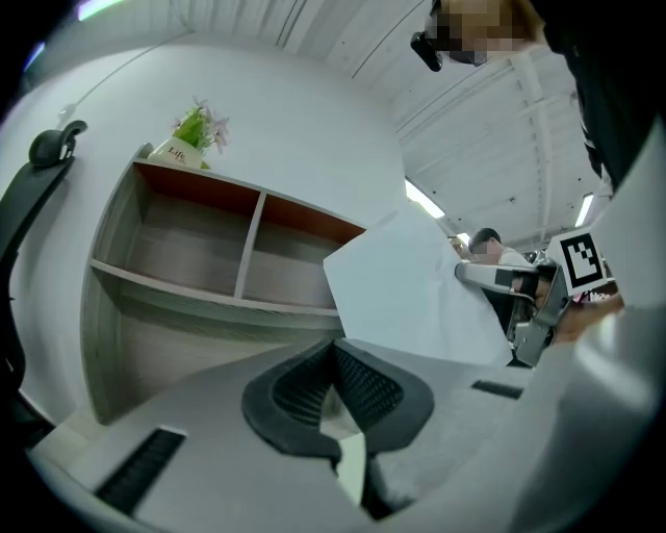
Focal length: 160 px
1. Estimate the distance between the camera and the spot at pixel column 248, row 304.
23.8 cm
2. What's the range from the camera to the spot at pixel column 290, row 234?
43.2 cm
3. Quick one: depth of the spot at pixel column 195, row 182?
24.1 cm
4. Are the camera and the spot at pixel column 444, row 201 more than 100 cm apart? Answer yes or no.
Yes
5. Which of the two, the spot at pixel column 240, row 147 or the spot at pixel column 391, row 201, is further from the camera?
The spot at pixel column 391, row 201
